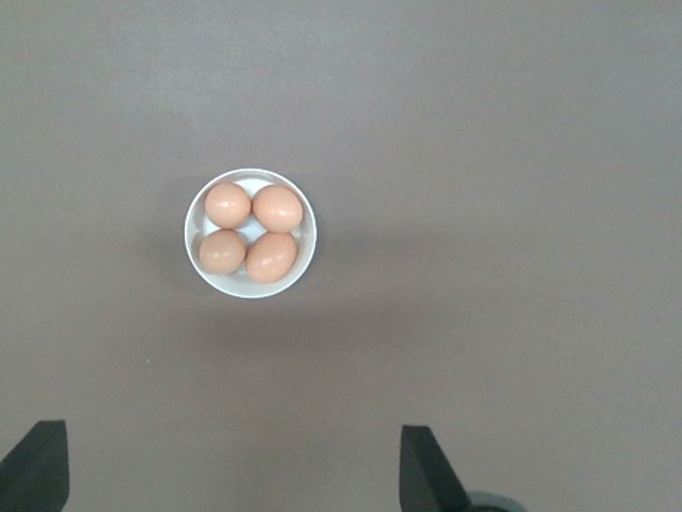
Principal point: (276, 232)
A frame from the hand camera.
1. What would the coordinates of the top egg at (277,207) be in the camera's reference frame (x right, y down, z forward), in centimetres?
[0.1, -2.2, 50.8]
